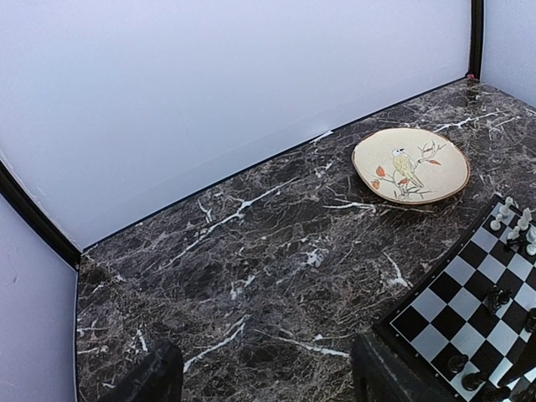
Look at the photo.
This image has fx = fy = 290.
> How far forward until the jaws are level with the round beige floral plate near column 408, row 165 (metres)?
~0.363 m
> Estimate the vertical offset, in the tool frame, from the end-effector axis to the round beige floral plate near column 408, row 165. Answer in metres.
0.034 m down
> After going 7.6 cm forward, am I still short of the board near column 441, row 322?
Yes
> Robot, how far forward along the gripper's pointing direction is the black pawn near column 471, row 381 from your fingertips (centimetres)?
~4.0 cm
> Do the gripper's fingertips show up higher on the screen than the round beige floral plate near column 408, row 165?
No
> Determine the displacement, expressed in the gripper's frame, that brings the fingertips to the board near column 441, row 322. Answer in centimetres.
19.2 cm right, then 13.2 cm down, then 11.4 cm forward
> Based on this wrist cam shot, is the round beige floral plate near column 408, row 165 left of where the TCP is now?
No
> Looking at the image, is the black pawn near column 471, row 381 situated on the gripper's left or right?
Right
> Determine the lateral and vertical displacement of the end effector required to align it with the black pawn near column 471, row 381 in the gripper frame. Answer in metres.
0.202 m right, then 0.149 m down
